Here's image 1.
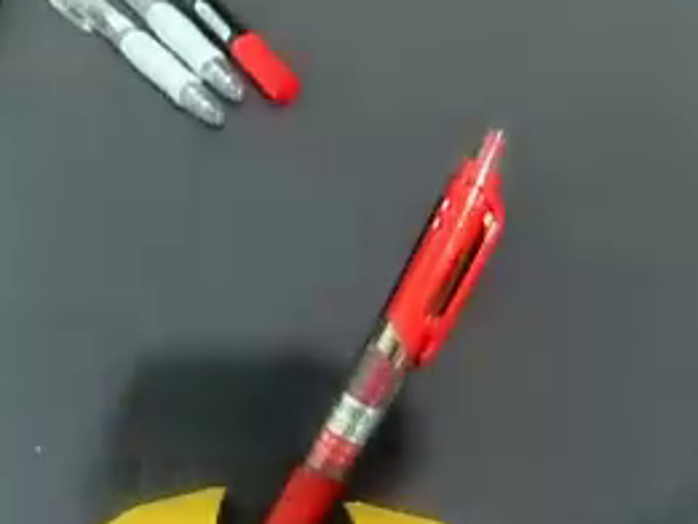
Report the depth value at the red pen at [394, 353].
Close to 12.9 centimetres.

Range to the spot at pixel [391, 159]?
Its depth is about 14.9 centimetres.

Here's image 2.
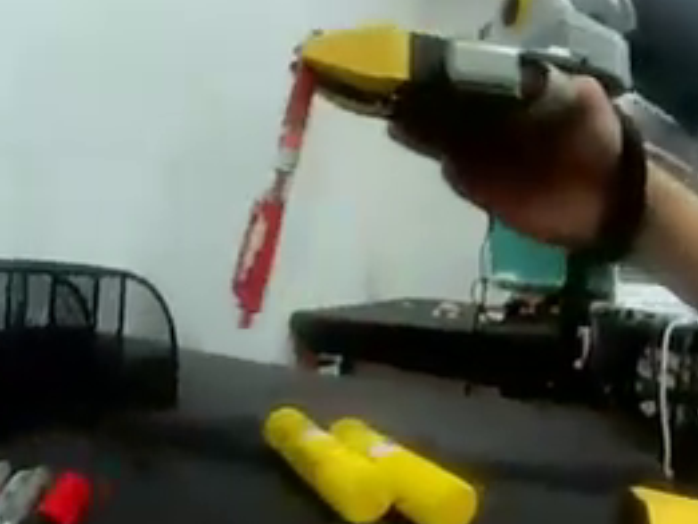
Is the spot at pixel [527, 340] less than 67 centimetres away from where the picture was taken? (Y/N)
N

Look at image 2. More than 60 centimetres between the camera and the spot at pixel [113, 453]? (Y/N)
N

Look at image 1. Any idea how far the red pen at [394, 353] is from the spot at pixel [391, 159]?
Roughly 5.3 centimetres.

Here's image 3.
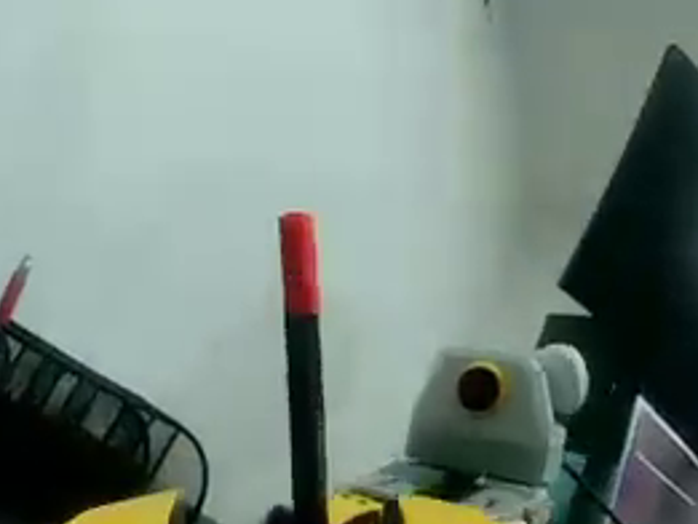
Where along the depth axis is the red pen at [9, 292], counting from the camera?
32.2 centimetres.

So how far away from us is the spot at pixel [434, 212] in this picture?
Approximately 155.5 centimetres.

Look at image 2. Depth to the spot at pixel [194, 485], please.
The spot at pixel [194, 485] sits about 27.0 centimetres away.

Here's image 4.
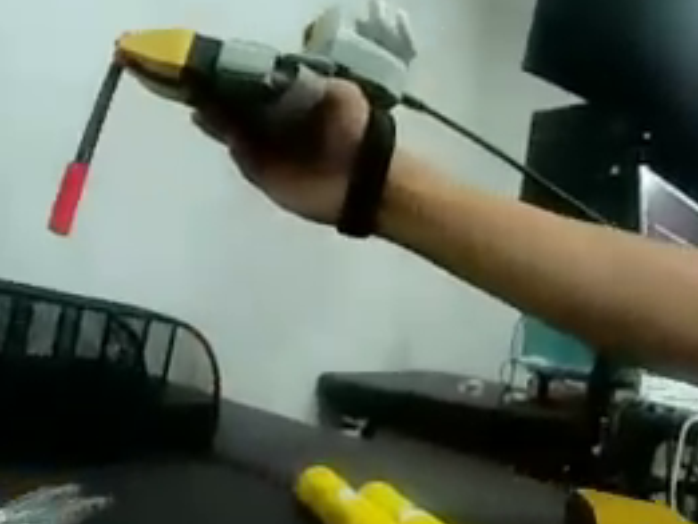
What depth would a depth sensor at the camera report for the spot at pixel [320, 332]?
Close to 127.5 centimetres.

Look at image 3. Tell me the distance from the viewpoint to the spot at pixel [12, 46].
I'd say 47.3 centimetres.

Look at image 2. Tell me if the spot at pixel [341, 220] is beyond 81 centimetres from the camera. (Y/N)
Y

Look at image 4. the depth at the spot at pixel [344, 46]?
I'd say 33.9 centimetres.

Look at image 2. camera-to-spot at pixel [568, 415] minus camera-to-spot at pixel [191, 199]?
About -43.6 centimetres.

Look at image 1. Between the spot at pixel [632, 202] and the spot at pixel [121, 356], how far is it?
Close to 15.1 centimetres.

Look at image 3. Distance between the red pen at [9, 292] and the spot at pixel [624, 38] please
187.3 centimetres

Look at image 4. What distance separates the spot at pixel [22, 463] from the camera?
Somewhere near 27.7 centimetres.

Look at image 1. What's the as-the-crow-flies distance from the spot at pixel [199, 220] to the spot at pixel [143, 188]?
I get 2.6 centimetres.

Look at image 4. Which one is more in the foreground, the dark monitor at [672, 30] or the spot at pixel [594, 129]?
Going with the dark monitor at [672, 30].

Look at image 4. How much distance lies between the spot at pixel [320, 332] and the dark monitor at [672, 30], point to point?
My estimate is 95.4 centimetres.

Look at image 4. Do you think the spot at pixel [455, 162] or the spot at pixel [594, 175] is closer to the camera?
The spot at pixel [594, 175] is closest.

